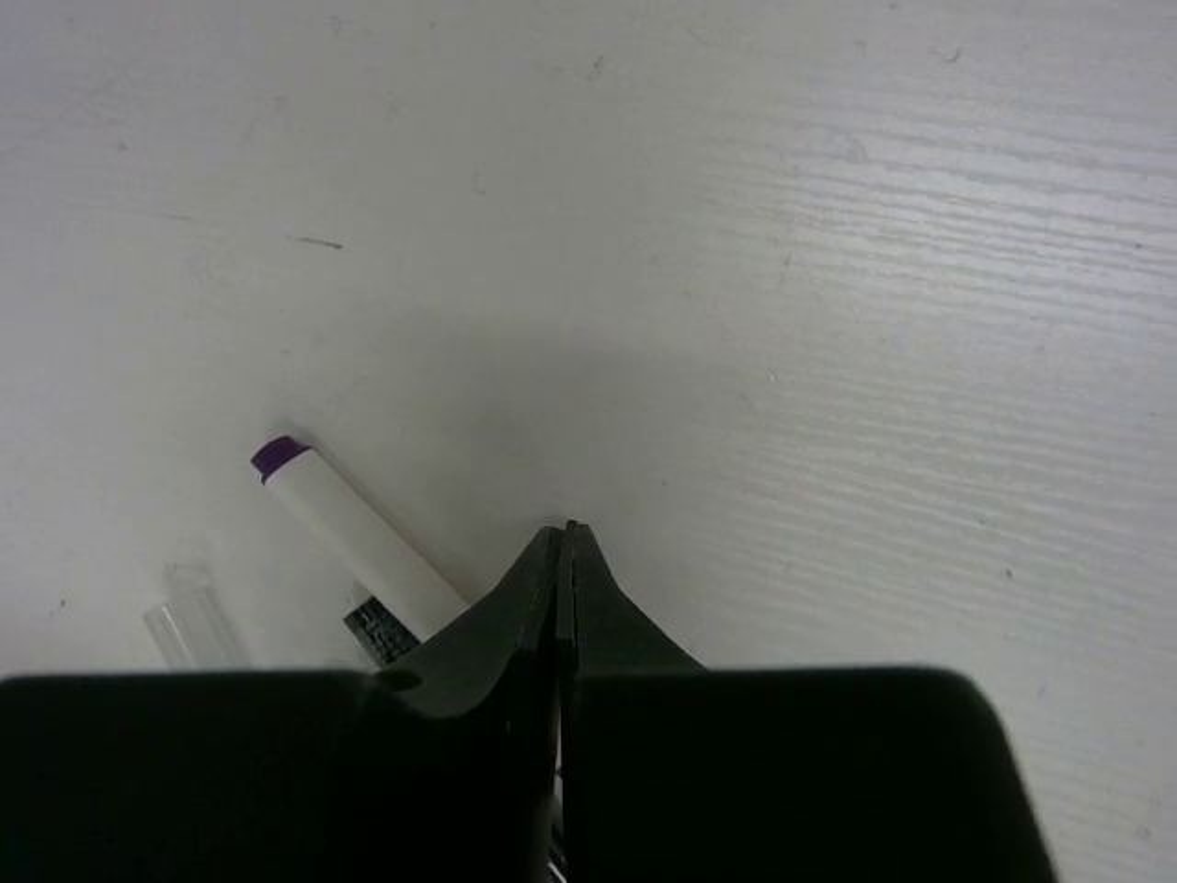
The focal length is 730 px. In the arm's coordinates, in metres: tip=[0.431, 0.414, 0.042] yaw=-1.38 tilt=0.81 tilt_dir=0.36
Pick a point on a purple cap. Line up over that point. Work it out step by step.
Purple cap: at (284, 449)
Going straight down, the gripper lands at: (572, 535)
Offset right in the picture ≈ -0.063 m
Offset up in the picture ≈ 0.018 m
Picture right, in the arm's axes = (cos(yaw), sin(yaw)) = (cos(-1.38), sin(-1.38)) = (0.190, -0.982)
Picture up, in the arm's axes = (-sin(yaw), cos(yaw)) = (0.982, 0.190)
Move = offset right × picture right + offset up × picture up = -0.063 × (0.190, -0.982) + 0.018 × (0.982, 0.190) = (0.006, 0.065) m
Goal = tip + move = (0.431, 0.414) + (0.006, 0.065) = (0.437, 0.479) m
Length of the move = √(0.006² + 0.065²) = 0.065 m
Lined up before the move (within 0.02 m)? 0.065 ≥ 0.02, so no
